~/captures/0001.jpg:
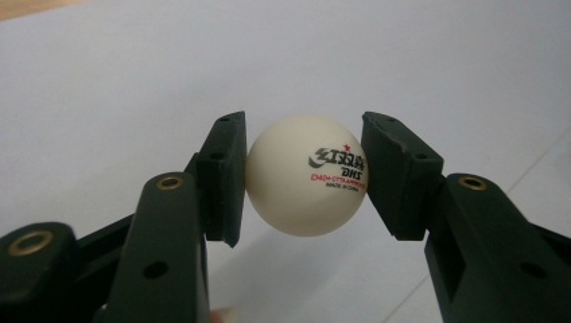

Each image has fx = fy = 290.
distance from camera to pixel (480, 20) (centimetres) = 30
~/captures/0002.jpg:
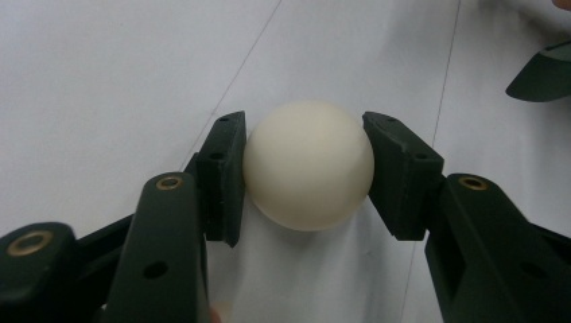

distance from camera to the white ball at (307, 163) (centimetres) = 7
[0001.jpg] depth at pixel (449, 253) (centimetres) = 8
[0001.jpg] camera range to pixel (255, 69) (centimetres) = 22
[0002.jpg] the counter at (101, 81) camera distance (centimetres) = 11
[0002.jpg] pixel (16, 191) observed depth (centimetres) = 9
